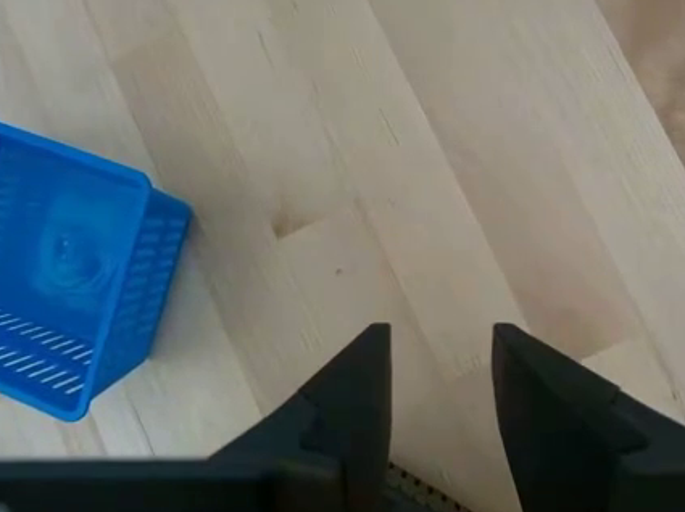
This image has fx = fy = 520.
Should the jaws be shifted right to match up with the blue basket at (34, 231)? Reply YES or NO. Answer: NO.
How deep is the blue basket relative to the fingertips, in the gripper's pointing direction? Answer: Approx. 0.186 m.
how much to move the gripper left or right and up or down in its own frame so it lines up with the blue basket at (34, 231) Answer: Left by 0.220 m / down by 0.034 m.
